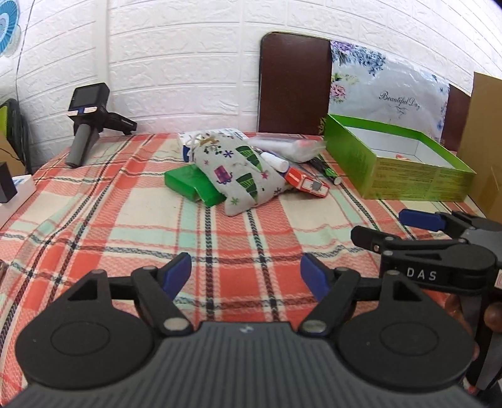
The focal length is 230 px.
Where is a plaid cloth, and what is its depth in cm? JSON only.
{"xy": [110, 214], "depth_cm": 25.0}
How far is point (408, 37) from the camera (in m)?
0.415
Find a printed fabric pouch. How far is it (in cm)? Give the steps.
Pixel: (237, 172)
Opposite edges: (211, 181), (257, 153)
Size in the image = √((257 - 211)² + (181 - 153)²) = 54 px
Actual size ≈ 6.8 cm
Depth = focal length × actual size / size in the image = 230 × 6.8 / 54 = 29.0 cm
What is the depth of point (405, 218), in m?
0.209
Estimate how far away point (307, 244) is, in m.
0.228
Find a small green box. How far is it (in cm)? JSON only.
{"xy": [389, 162], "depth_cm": 26.8}
